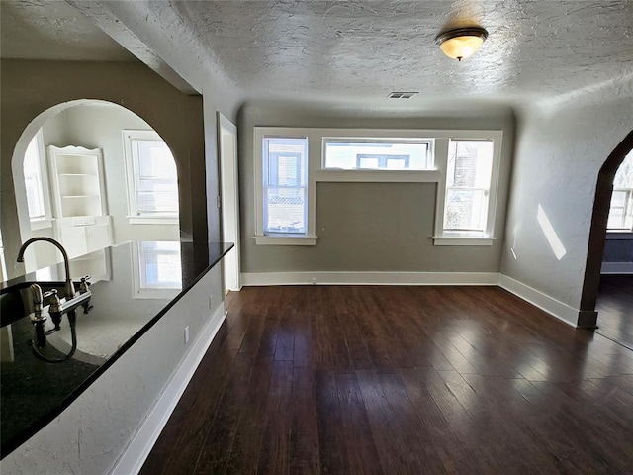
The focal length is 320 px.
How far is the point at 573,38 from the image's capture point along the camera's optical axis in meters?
2.14

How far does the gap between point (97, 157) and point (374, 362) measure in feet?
16.7

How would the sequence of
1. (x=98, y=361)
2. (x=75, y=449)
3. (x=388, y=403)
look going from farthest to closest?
(x=388, y=403)
(x=75, y=449)
(x=98, y=361)

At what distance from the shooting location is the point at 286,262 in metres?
4.54

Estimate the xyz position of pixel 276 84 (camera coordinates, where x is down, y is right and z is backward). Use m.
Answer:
(-1.56, -0.41, -3.26)

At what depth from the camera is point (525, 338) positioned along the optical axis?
9.95ft

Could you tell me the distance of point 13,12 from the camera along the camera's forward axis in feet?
6.29

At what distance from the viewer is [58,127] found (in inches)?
189

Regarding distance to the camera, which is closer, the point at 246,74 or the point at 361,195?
the point at 246,74

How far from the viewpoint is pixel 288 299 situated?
13.1 ft

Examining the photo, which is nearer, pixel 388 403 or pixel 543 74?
pixel 388 403

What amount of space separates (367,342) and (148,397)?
179 cm

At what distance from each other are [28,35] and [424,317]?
4114mm

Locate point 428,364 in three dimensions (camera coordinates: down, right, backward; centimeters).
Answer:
(102, 90, -258)

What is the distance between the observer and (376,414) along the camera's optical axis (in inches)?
79.0

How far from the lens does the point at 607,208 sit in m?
3.15

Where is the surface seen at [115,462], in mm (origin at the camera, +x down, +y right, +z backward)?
(1028, -919, -1462)

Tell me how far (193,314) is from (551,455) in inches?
96.2

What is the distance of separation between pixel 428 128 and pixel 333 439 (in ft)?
12.8

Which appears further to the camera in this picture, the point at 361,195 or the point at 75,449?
the point at 361,195

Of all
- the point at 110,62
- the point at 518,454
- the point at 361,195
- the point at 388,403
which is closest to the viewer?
the point at 518,454

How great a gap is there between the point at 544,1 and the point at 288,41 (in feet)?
4.98

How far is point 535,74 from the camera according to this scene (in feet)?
9.44
